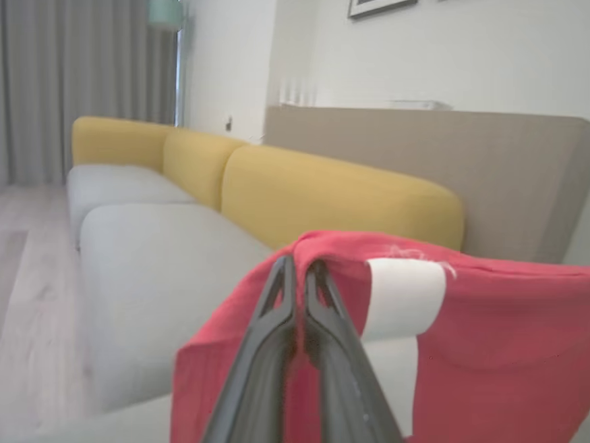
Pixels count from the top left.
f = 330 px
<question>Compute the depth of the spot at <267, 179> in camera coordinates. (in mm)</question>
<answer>Depth: 1337 millimeters.</answer>
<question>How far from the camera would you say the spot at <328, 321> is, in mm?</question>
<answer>About 78 millimeters from the camera.</answer>
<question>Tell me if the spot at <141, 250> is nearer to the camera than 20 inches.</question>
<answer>No.</answer>
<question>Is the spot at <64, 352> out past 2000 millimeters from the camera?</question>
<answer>No.</answer>
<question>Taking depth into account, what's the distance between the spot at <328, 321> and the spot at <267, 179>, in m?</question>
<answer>It comes to 1.280 meters.</answer>
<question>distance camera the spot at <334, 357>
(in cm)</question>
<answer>Maybe 7.0 centimeters.</answer>
